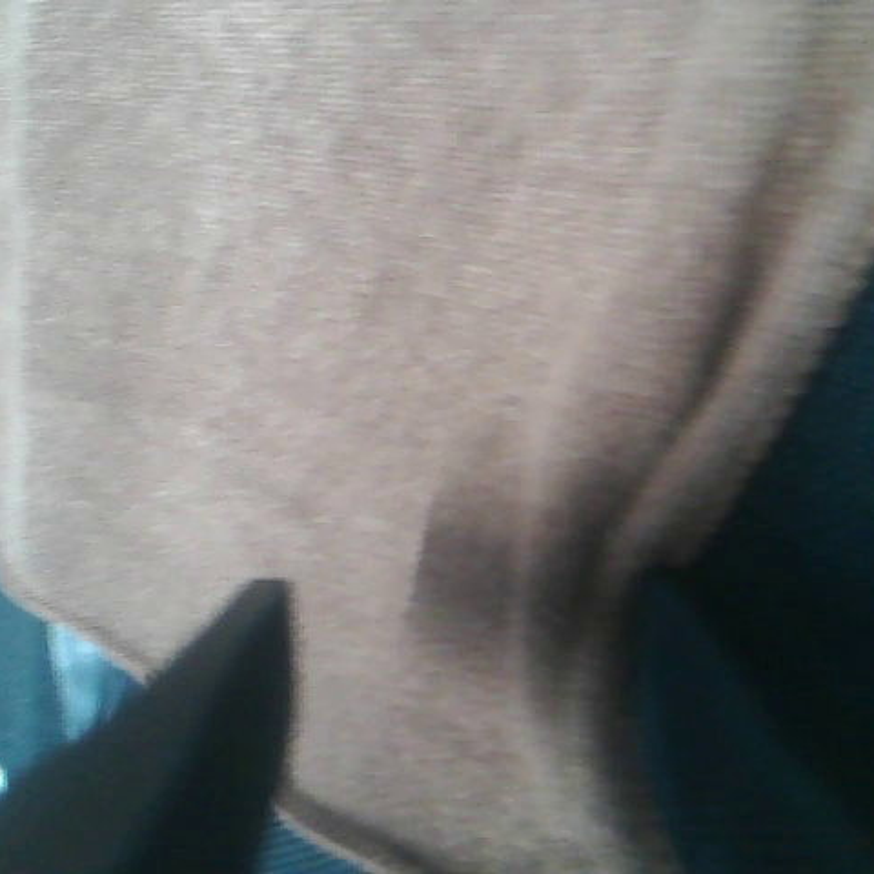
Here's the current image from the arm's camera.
[request] Self-check: in my camera frame, up or down to aim at the towel at 392,310?
[reply] up
[request] Compute the distance along the gripper's forward axis from the finger tips to the towel at 392,310. Answer in cm.
[reply] 3.5
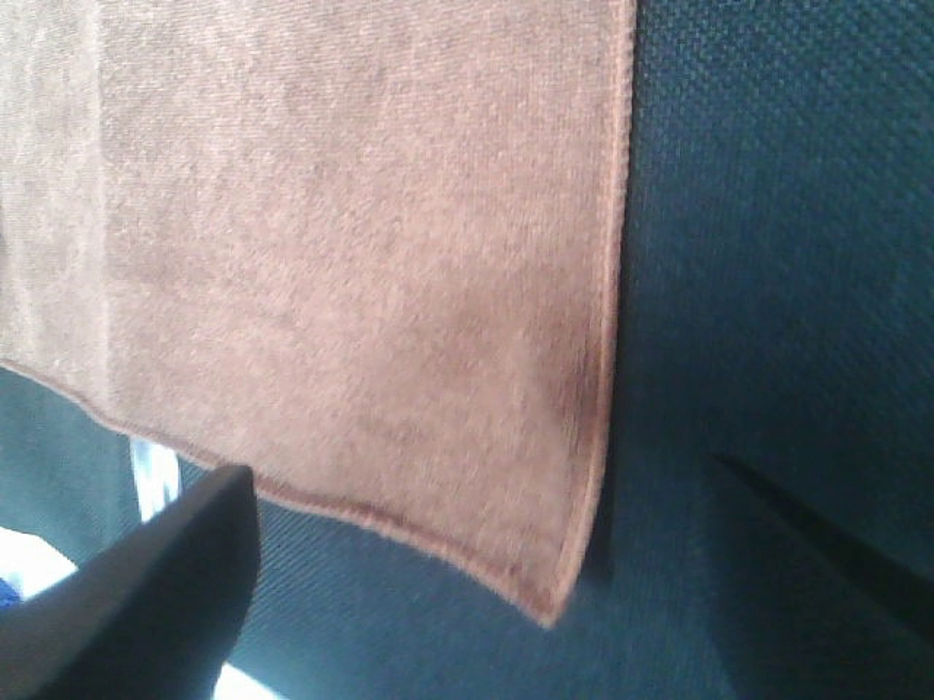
[request] Self-check: in my camera frame, up or down to aim at the towel at 352,248?
[reply] up
[request] Compute the distance along the gripper's forward axis from the finger tips to the towel at 352,248. Answer in cm.
[reply] 8.5
